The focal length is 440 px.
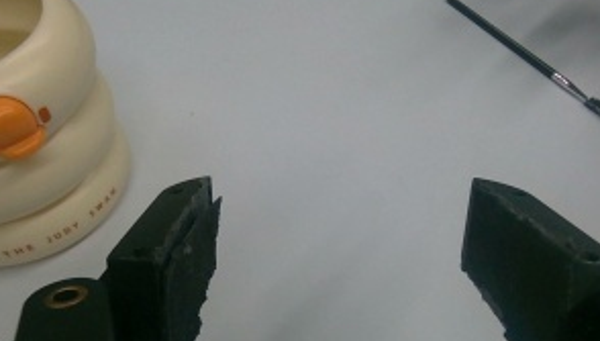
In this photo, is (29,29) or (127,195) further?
(127,195)

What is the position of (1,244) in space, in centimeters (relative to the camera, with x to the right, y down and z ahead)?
(-12.5, 3.1, 18.3)

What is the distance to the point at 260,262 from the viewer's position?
218 millimetres

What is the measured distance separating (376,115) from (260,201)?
3.98 inches

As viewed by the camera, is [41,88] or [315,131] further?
[315,131]

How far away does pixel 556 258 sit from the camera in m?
0.071

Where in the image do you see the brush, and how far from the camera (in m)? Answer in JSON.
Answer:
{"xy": [523, 54], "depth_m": 0.343}

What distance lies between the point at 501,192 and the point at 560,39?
13.45 inches

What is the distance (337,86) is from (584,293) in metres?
0.248

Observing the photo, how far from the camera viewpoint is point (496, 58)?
341 millimetres

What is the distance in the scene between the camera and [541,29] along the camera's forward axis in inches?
14.57

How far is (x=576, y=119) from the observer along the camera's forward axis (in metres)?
0.305

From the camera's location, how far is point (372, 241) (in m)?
0.231

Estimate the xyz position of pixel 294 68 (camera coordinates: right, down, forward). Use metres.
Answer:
(-0.004, -0.071, 0.312)

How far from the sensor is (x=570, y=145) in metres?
0.288

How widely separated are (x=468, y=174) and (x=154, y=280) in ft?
0.763

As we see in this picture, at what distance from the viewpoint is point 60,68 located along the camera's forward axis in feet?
0.520

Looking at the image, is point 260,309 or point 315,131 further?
point 315,131
